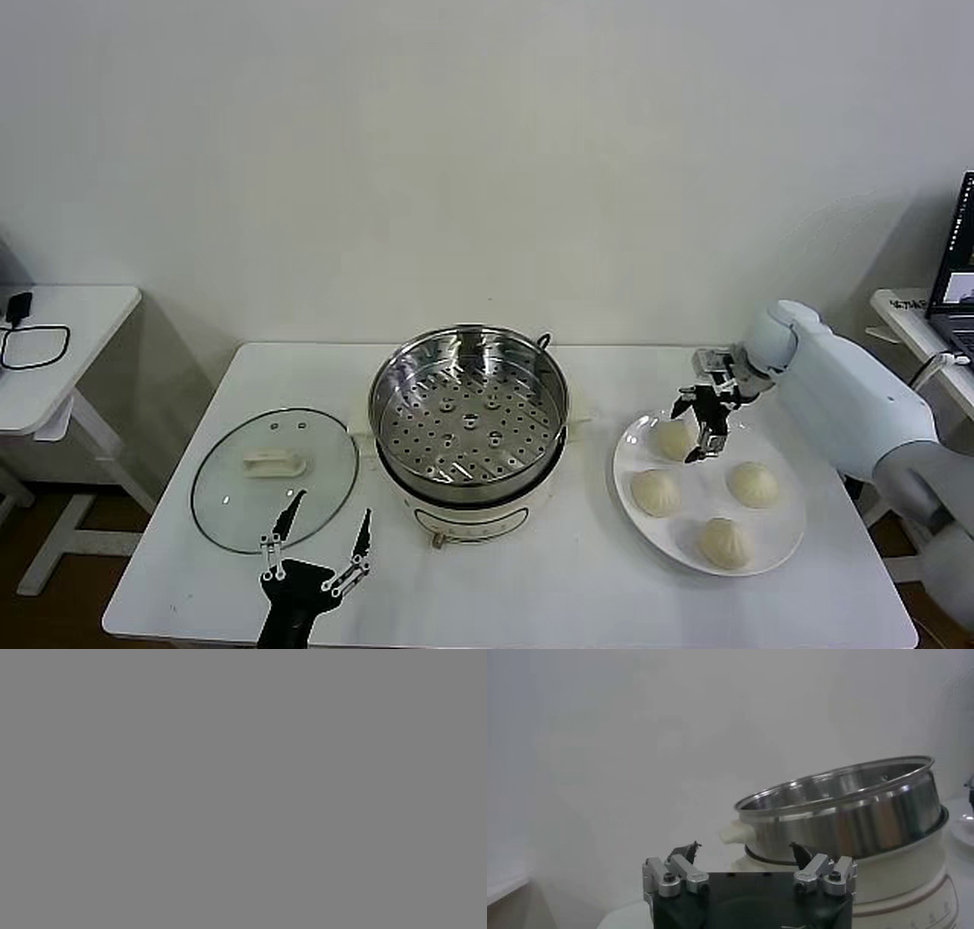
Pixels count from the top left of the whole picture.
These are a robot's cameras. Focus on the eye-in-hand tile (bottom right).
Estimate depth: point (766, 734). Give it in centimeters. 70.3 centimeters
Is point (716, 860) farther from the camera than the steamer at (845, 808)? yes
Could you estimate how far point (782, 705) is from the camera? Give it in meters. 0.698 meters
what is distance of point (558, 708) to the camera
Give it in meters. 0.637 meters
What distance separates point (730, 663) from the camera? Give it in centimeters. 67.1 centimeters
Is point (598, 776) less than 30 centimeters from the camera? no
